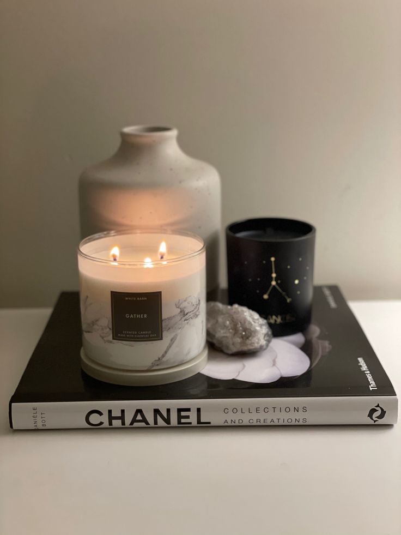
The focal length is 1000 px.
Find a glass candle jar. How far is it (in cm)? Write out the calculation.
Location: (142, 306)
Edges: (141, 230), (144, 384)
Size in pixels = sqrt((144 - 141)^2 + (384 - 230)^2) = 154 px
True size ≈ 12.0 cm
Depth = focal length * true size / size in pixels = 1000 * 12.0 / 154 = 77.9 cm
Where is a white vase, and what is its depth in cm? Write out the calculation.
Location: (153, 191)
Edges: (89, 167), (220, 222)
Size in pixels = sqrt((220 - 89)^2 + (222 - 167)^2) = 142 px
True size ≈ 12.4 cm
Depth = focal length * true size / size in pixels = 1000 * 12.4 / 142 = 87.3 cm
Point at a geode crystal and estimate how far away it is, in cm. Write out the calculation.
Location: (236, 329)
Edges: (206, 317), (269, 342)
Size in pixels = sqrt((269 - 206)^2 + (342 - 317)^2) = 68 px
True size ≈ 5.6 cm
Depth = focal length * true size / size in pixels = 1000 * 5.6 / 68 = 82.4 cm
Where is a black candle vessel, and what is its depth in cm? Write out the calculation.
Location: (272, 270)
Edges: (257, 218), (291, 333)
Size in pixels = sqrt((291 - 257)^2 + (333 - 218)^2) = 120 px
True size ≈ 10.3 cm
Depth = focal length * true size / size in pixels = 1000 * 10.3 / 120 = 85.8 cm
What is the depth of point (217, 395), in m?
0.762
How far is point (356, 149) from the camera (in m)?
0.995
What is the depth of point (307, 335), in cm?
86.9
